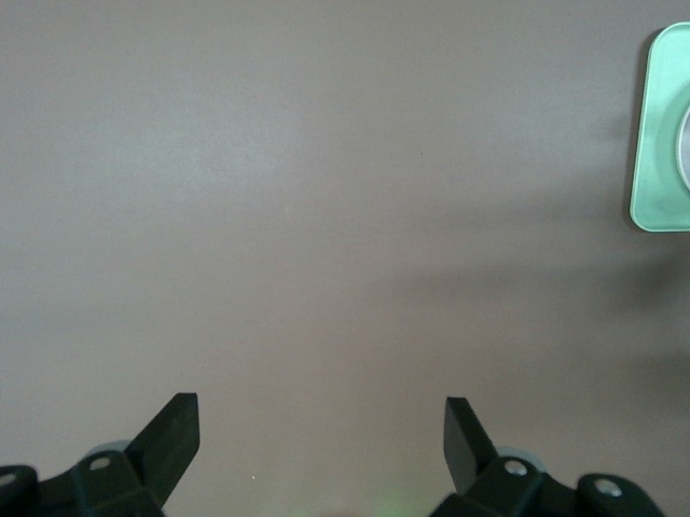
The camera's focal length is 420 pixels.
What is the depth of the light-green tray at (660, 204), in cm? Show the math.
Actual span ≈ 25.8 cm
Edge pixels: (660, 33), (660, 231)
Span in the image = 231 − 33 = 198 px
Distance = focal length × actual span ÷ span in the image = 420 × 25.8 ÷ 198 = 54.7 cm
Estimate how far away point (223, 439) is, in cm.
64.8
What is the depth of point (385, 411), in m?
0.638
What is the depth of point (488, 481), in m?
0.099
